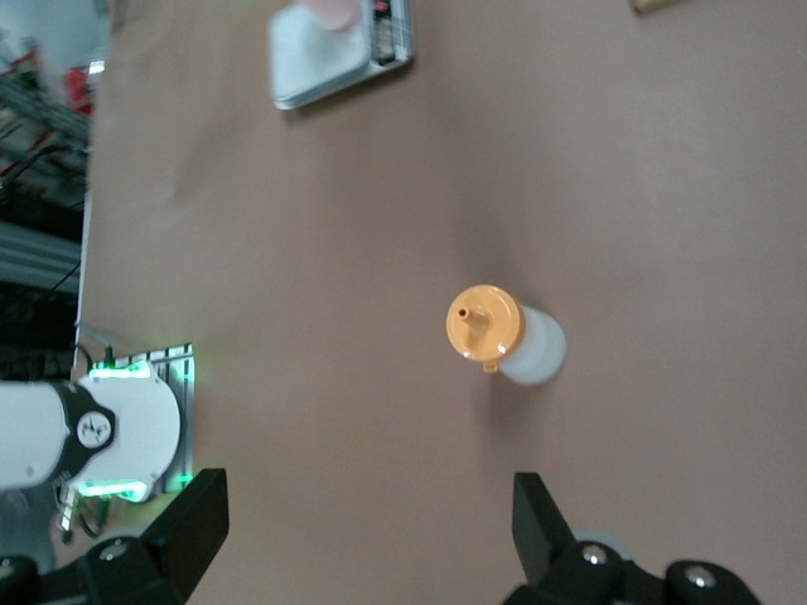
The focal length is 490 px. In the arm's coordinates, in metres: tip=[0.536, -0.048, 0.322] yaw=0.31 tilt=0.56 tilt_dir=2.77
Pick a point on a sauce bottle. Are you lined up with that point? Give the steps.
Sauce bottle: pixel (505, 333)
Where the gripper would land: (547, 439)
Error right in the picture ≈ 0.005 m (measured parallel to the ground, though from here the point appears left of the landing spot)
Error up in the picture ≈ 0.076 m
Picture right, in the arm's axes = (cos(yaw), sin(yaw)) = (cos(0.31), sin(0.31)) = (0.952, 0.305)
Picture up, in the arm's axes = (-sin(yaw), cos(yaw)) = (-0.305, 0.952)
Move = error right × picture right + error up × picture up = 0.005 × (0.952, 0.305) + 0.076 × (-0.305, 0.952) = (-0.018, 0.074) m
Target = tip + move = (0.536, -0.048) + (-0.018, 0.074) = (0.518, 0.026) m
Distance to move = √((-0.018)² + 0.074²) = 0.076 m
Lined up (within 0.02 m)? 0.076 ≥ 0.02, so no
